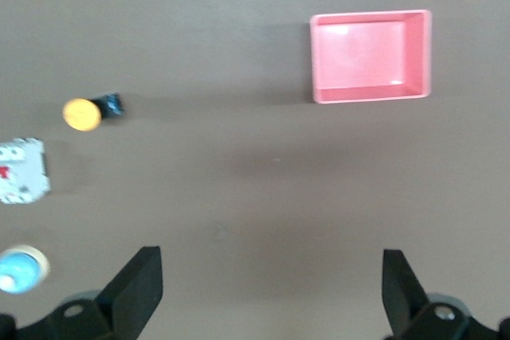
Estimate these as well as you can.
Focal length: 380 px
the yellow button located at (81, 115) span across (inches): 1.7
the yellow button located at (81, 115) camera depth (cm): 44.6
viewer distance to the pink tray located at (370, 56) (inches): 21.0
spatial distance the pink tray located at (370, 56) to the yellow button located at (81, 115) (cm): 38.1
